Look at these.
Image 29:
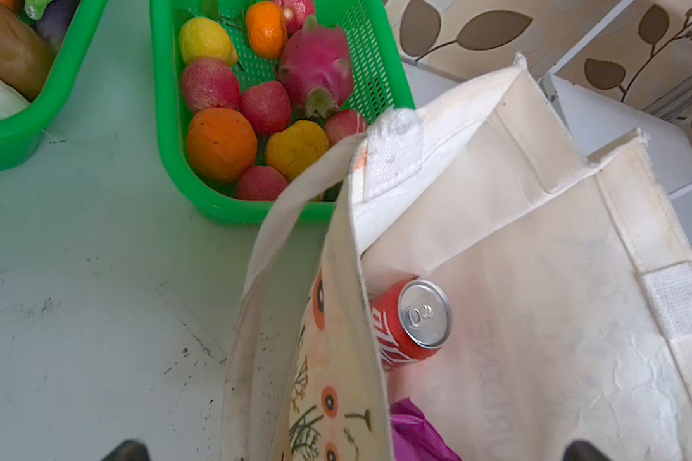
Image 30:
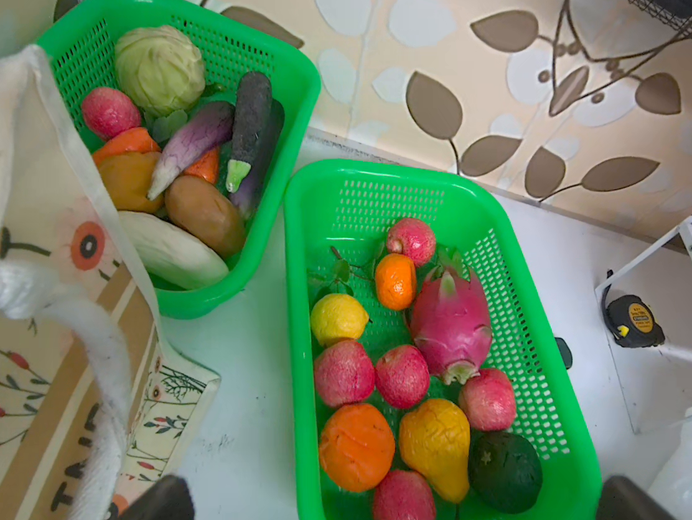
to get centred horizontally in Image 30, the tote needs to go right.
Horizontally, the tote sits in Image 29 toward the right.
